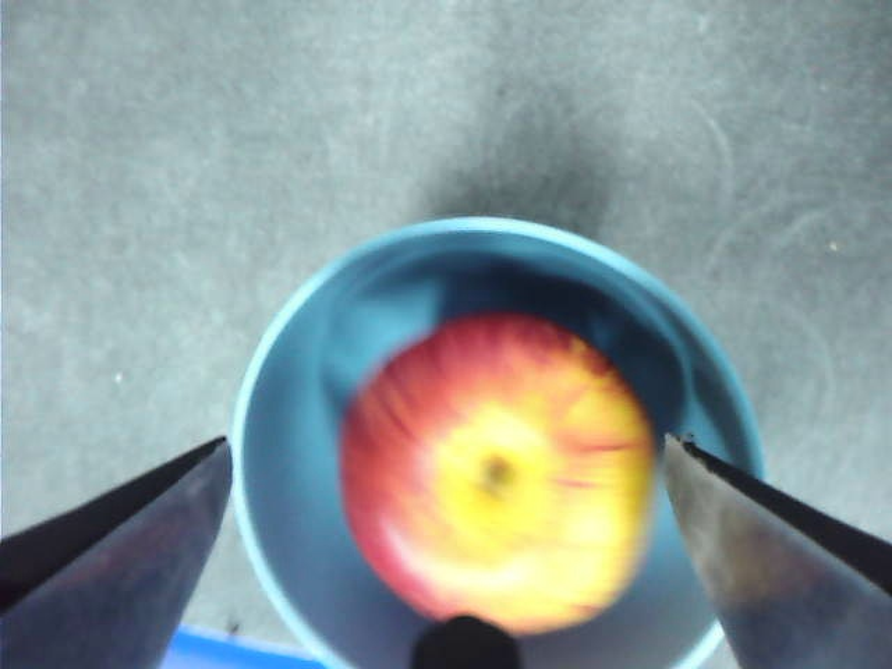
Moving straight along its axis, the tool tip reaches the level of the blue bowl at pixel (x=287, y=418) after 3.2 cm.
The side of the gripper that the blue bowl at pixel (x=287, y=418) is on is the left.
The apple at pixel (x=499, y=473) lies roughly 1.0 cm from the fingertips.
